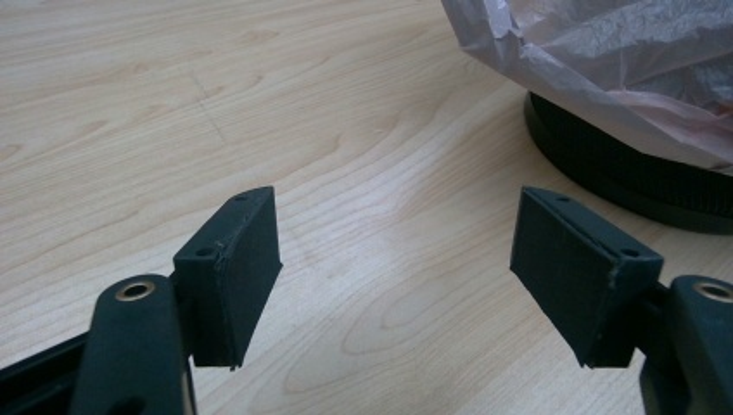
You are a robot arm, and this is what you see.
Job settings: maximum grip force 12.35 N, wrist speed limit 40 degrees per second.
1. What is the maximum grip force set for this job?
The maximum grip force is 12.35 N.
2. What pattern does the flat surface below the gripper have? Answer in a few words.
Pale wood grain
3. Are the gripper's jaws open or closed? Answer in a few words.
They are open.
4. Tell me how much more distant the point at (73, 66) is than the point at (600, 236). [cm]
21.9
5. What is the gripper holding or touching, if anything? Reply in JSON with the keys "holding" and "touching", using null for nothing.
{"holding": null, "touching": null}
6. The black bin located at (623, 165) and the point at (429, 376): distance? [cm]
17.3
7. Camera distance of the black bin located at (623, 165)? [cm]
22.6
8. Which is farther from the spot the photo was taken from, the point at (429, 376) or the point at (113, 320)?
point at (429, 376)
